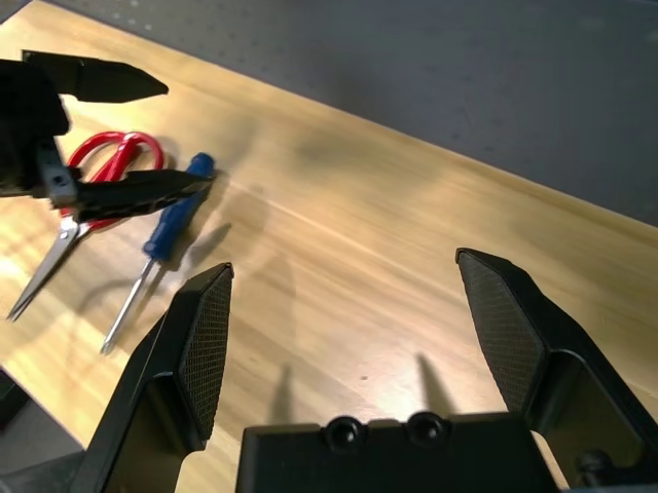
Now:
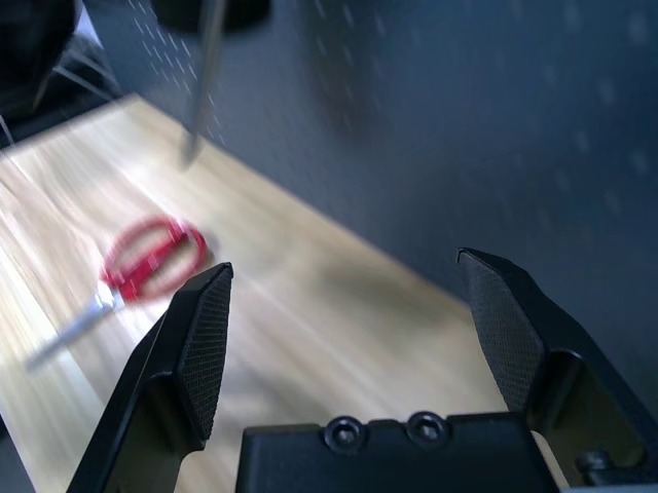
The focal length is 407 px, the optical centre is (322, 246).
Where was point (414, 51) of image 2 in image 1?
out of view
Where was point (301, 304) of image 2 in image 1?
[280, 188]
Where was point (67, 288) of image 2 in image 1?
[26, 228]
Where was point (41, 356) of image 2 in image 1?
[23, 304]
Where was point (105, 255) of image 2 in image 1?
hidden
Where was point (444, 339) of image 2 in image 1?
[440, 190]
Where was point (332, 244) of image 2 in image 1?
[300, 117]
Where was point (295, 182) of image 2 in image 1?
[243, 55]
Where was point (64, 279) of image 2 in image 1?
[20, 221]
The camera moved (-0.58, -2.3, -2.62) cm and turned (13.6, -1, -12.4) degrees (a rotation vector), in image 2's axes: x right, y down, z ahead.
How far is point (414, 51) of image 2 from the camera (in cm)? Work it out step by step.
In image 1: out of view, so can't triangulate
Depth by eye ≈ 21.1 cm
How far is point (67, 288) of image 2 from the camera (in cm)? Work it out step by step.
In image 1: (26, 228)
Lens distortion: small
Corrected for the turn = (26, 228) rotated by (-13.6, 1, 12.4) degrees = (37, 262)
Parallax in x = 37 − 67 = -30 px
Pixels from centre = 37 − 322 = -285 px
Depth = (focal length × move right − pixels from centre × move ahead) ÷ parallax = (407 × (-0.58) − (-285) × (-2.62)) ÷ (-30) = (-236.06 − 746.7) ÷ (-30) = -982.76 ÷ (-30) = 32.8 cm
